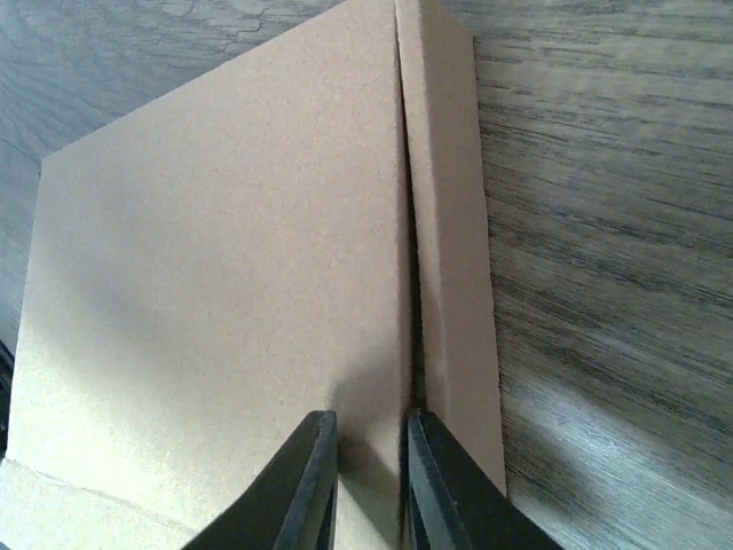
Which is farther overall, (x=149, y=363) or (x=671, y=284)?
(x=149, y=363)

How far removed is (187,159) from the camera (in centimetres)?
13.0

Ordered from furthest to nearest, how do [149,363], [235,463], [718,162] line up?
[149,363] → [235,463] → [718,162]

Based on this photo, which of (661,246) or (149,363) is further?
(149,363)

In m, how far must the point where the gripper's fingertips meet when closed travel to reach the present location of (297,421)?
0.017

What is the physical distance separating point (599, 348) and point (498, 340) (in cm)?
2.4

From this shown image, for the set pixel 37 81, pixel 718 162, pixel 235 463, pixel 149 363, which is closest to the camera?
pixel 718 162

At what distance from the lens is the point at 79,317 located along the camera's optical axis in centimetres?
16.0

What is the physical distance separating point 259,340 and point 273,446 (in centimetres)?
2.5

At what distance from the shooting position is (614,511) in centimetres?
10.6

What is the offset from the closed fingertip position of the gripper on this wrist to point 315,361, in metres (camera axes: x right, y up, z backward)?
(-0.012, 0.016, -0.003)

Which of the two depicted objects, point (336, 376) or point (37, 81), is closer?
point (336, 376)

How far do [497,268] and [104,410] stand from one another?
132 mm

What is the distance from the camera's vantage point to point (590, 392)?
0.107 meters

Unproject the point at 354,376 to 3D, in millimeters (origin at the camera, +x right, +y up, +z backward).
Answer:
(-2, -21, -92)

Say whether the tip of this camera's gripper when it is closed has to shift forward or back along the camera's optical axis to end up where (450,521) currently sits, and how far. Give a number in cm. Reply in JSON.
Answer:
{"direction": "back", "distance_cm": 3.7}

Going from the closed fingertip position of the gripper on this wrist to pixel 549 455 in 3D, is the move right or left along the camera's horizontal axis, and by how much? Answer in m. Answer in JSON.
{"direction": "right", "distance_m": 0.046}

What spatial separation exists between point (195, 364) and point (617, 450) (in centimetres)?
10.9

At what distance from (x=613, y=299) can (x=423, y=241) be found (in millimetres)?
48

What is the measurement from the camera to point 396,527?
8.3 centimetres

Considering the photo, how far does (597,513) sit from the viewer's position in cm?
10.9

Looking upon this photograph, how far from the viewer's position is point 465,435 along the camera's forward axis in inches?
3.75

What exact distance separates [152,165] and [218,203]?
0.038m

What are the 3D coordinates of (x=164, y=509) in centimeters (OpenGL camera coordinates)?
(-5.6, -6.6, -12.5)

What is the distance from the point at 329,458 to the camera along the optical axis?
0.080 m

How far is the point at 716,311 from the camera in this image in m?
0.090

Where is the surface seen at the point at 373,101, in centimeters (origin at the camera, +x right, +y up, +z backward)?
(0.2, 3.6, -9.3)
